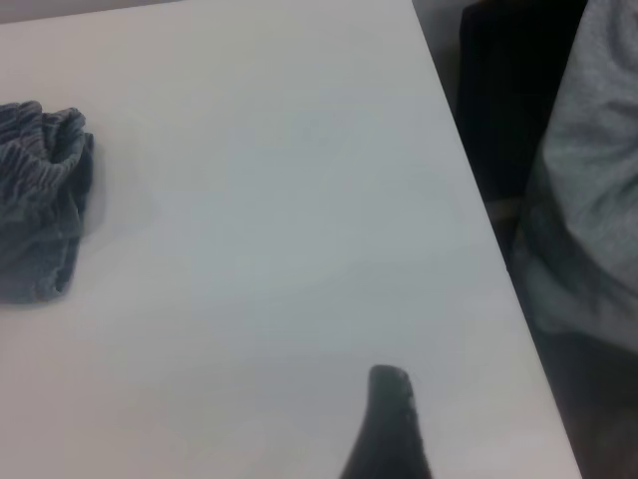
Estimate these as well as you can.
point (506, 358) depth from viewpoint: 42.2 centimeters
direct distance point (373, 176)–point (314, 300): 13.0 centimeters
lens-to-point (222, 380) distance: 42.4 centimeters
range to point (314, 300): 45.4 centimeters
nearest pick (point (269, 369), point (373, 176)): point (269, 369)
point (436, 406) z distance from camera: 10.5 centimeters
